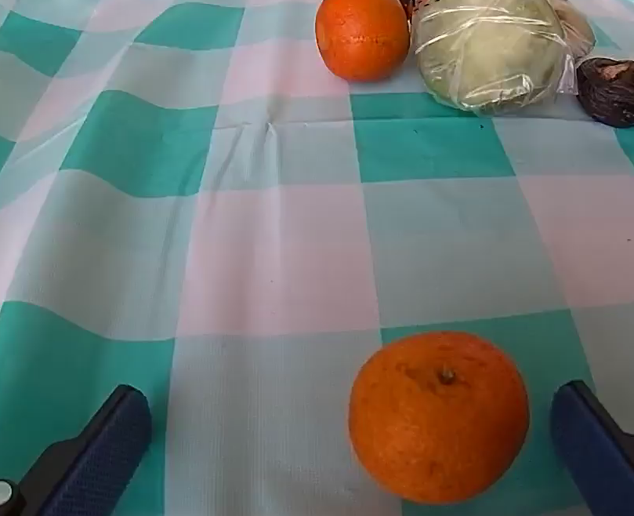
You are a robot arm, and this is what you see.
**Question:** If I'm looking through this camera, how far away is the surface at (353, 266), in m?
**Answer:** 0.143 metres.

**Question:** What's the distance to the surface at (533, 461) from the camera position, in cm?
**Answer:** 10.2 centimetres.

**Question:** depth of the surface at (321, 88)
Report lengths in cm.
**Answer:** 20.3 centimetres.

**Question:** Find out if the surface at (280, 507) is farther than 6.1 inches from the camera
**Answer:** No.

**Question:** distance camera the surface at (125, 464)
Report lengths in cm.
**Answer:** 9.7 centimetres.

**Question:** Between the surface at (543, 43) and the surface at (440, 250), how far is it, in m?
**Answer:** 0.093 metres.

